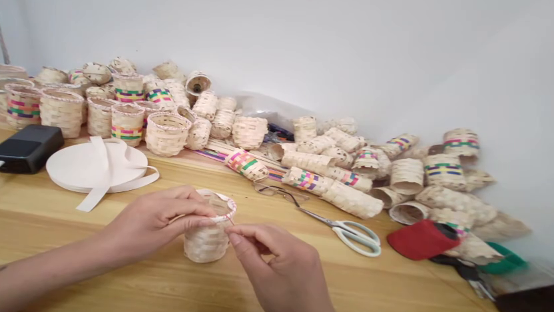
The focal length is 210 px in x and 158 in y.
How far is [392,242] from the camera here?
1.558 ft

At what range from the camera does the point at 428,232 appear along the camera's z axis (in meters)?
0.448

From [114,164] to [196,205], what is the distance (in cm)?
24.9

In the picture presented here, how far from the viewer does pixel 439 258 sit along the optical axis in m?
0.492

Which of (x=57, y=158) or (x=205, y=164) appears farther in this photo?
(x=205, y=164)

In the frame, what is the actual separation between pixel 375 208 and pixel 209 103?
506mm

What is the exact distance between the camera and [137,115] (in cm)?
37.1

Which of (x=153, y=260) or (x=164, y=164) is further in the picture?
(x=164, y=164)

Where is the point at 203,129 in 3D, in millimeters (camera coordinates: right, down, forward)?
(-182, -88, 502)

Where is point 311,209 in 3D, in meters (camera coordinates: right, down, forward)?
(0.069, 0.152, 0.479)

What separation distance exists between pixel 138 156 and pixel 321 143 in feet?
1.484

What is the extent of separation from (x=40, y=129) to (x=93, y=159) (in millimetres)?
139

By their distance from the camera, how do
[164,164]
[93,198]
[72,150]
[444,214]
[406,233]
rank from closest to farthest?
[93,198], [72,150], [164,164], [406,233], [444,214]

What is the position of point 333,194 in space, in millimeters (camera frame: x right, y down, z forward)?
(116, 113, 502)

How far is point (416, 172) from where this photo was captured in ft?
1.951

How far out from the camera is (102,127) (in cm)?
38.2

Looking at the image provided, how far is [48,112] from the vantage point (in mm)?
306

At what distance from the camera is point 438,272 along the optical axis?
46.3 centimetres

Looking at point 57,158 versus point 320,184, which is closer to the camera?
point 57,158

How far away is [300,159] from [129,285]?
447 millimetres

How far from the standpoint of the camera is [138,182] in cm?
32.2

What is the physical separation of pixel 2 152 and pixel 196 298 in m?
0.392

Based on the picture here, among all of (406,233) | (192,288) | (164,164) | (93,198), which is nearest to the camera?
(192,288)
